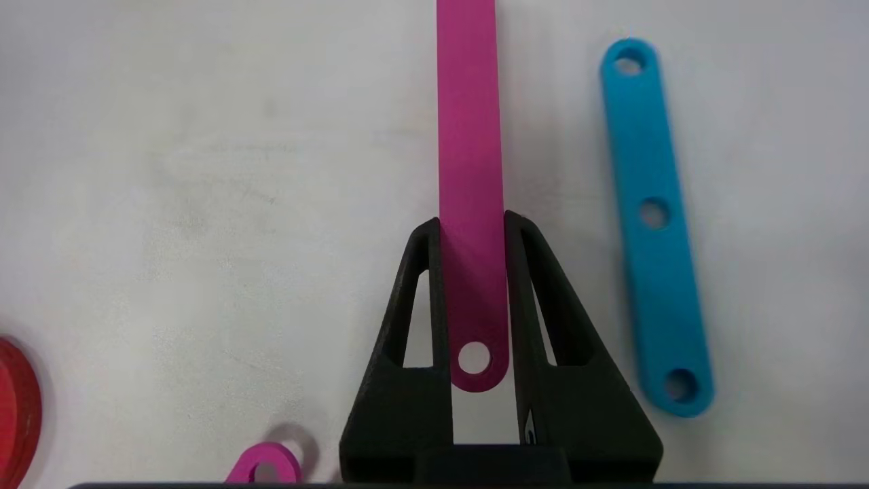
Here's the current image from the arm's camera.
If I tell a helper to swap the pink strip at (469,113) with the blue strip at (665,303), in which direction would they carry the blue strip at (665,303) across the image, left or right?

Left.

Suppose the frame gets spun around a half turn. Would the blue strip at (665,303) then be to the left or right of the pink strip at (469,113)?

Left.

Plotting raw top-origin pixel (x, y) centers on a standard y-up chart, which point sits nearer the chart's bottom, the pink strip at (469,113) or the blue strip at (665,303)?

The pink strip.

